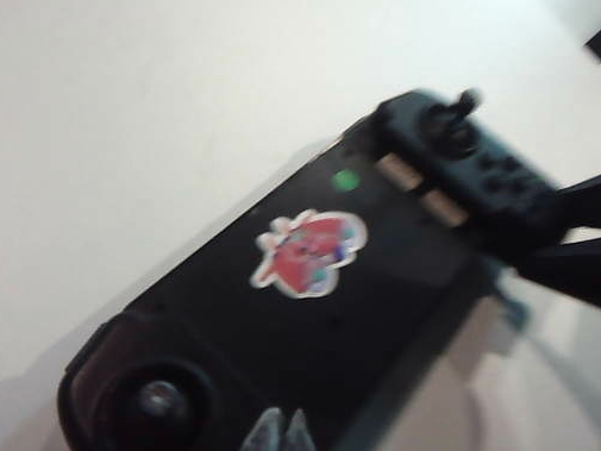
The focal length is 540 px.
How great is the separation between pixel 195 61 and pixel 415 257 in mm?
137

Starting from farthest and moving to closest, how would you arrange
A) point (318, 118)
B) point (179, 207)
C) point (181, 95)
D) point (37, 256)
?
1. point (318, 118)
2. point (181, 95)
3. point (179, 207)
4. point (37, 256)

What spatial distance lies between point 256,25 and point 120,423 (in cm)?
20.4

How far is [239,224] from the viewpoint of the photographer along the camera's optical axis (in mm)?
204

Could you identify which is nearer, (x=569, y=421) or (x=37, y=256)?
(x=37, y=256)

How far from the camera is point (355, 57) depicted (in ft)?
0.978

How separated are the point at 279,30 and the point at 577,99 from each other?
0.715 feet

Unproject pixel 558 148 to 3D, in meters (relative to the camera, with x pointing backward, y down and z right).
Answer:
(-0.333, -0.049, 0.164)

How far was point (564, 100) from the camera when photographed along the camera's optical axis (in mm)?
357

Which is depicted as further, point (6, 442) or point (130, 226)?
point (130, 226)

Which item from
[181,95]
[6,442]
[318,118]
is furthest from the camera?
[318,118]

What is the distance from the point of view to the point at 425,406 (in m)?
0.228

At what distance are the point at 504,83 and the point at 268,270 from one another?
0.228 metres

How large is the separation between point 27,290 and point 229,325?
0.231ft

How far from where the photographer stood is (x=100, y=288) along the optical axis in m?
0.201

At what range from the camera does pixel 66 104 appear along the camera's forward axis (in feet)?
0.735

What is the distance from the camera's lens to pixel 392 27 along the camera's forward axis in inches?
12.61

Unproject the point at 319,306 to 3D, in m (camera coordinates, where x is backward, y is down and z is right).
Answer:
(-0.196, 0.029, 0.007)

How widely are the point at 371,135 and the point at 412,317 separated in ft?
0.280

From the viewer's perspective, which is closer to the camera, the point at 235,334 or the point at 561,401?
the point at 235,334

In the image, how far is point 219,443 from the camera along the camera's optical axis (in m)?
0.160

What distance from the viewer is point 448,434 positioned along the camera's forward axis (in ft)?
0.742

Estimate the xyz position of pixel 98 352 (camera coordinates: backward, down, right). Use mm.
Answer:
(-162, 37, -58)
